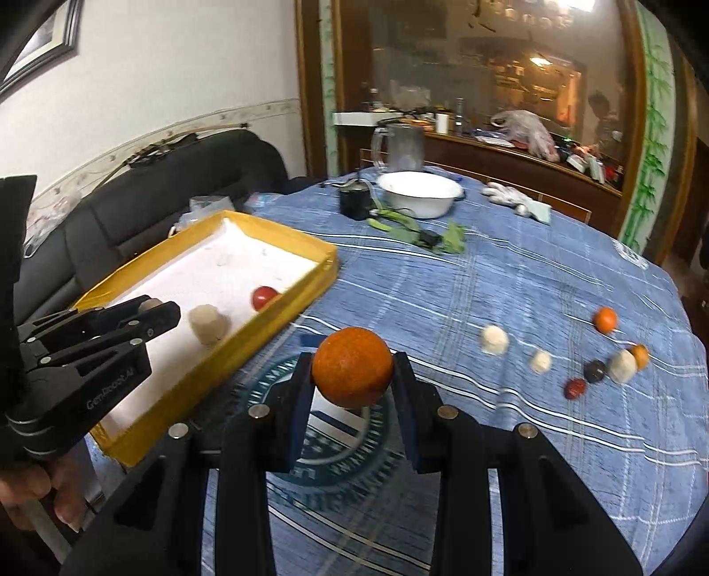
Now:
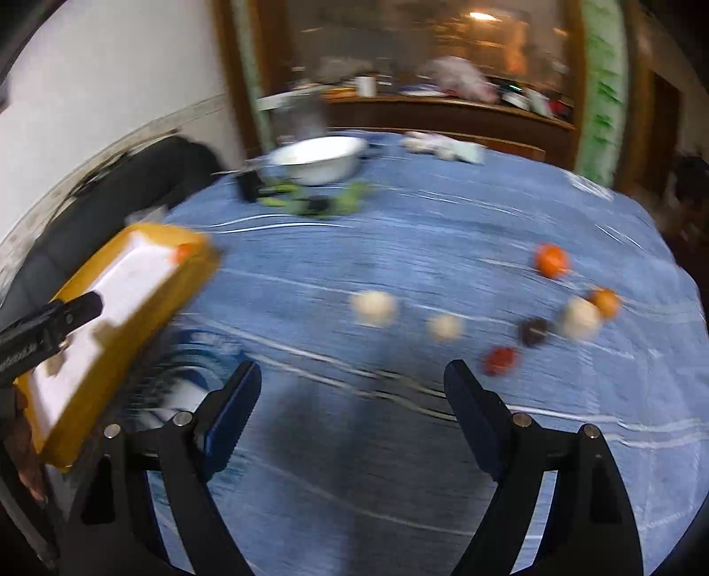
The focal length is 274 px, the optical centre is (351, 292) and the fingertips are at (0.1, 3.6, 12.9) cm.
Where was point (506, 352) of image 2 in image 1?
[579, 382]
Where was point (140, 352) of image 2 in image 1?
[258, 349]
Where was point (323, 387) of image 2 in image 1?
[459, 398]
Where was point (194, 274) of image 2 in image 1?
[322, 281]
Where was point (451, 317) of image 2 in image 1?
[542, 353]
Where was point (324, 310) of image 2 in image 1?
[451, 335]
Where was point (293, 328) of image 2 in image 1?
[426, 346]
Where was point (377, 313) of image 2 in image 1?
[497, 344]
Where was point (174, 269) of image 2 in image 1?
[307, 272]
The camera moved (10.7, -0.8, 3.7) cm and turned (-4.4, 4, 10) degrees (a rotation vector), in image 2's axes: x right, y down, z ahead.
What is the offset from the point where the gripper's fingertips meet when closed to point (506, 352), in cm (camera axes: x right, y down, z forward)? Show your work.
In image 1: (579, 382)
Lens distortion: too large to triangulate
Depth ≈ 16.2 cm
Right of the camera ≈ 10.6 cm
Down from the camera ≈ 4.1 cm
From the fingertips = (right, down, depth) − fingertips = (10.6, 4.1, 16.2) − (0.1, 3.6, 12.9) = (10.5, 0.5, 3.3) cm
If I closed now, would that point be between the fingertips? no
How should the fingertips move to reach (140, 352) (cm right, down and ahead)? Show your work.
In image 1: (258, 349)
Lens distortion: too large to triangulate
Depth ≈ 19.8 cm
Right of the camera ≈ -20.1 cm
Down from the camera ≈ 5.7 cm
From the fingertips = (right, down, depth) − fingertips = (-20.1, 5.7, 19.8) − (0.1, 3.6, 12.9) = (-20.2, 2.1, 6.9) cm
If I closed now, would that point be between the fingertips? no
